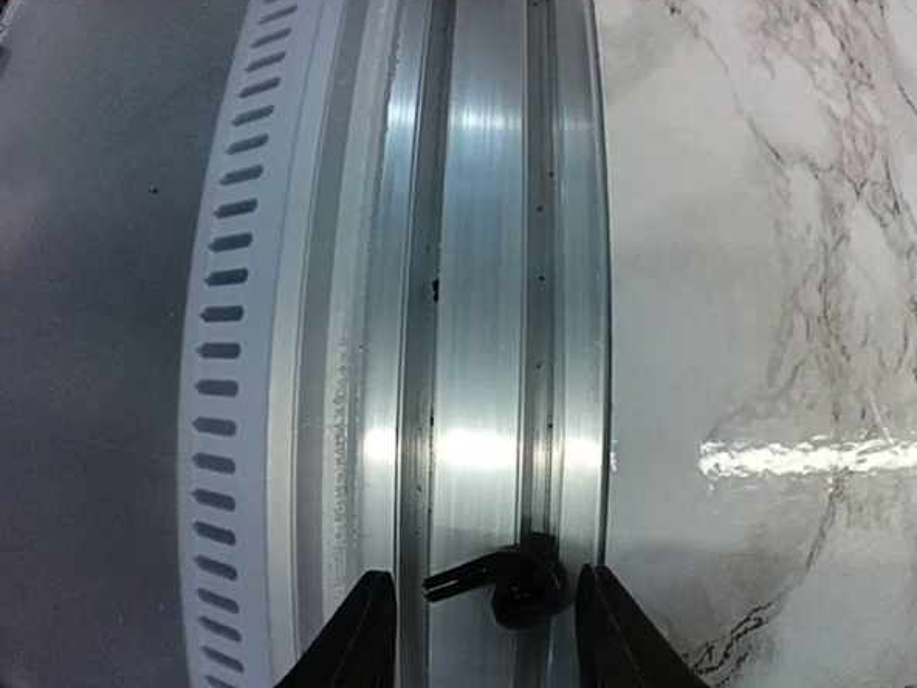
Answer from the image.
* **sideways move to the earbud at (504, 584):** right 0.4 centimeters
